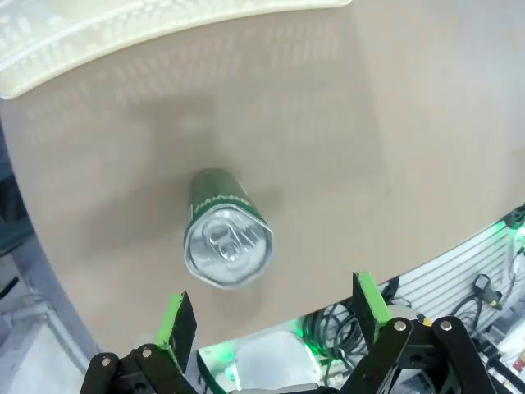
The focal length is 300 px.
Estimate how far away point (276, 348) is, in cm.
48.5
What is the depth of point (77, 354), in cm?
127.4
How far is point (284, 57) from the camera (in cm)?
27.8
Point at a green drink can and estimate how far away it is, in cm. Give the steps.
Pixel: (228, 238)
Edge pixels: (186, 229), (269, 229)
Size in pixels = 269 − 186 = 83 px
Real size ≈ 4.8 cm
Distance from the camera = focal length × real size / size in pixels = 300 × 4.8 / 83 = 17.3 cm
